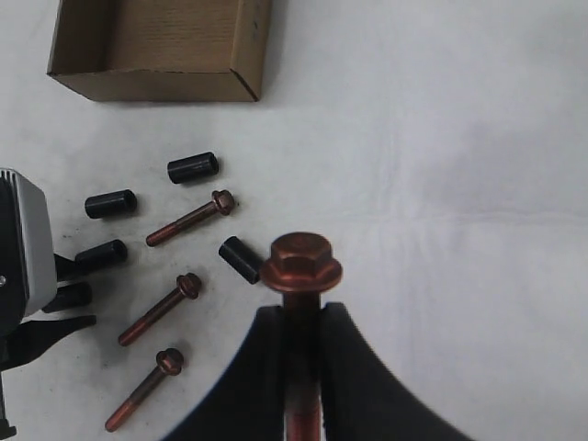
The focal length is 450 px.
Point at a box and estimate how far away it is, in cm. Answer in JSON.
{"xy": [155, 45], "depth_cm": 38.7}
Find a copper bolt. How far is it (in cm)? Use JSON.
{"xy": [300, 264], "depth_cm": 10.0}
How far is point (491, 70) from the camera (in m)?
0.33
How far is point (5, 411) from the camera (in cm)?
34.9
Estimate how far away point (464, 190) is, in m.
0.31
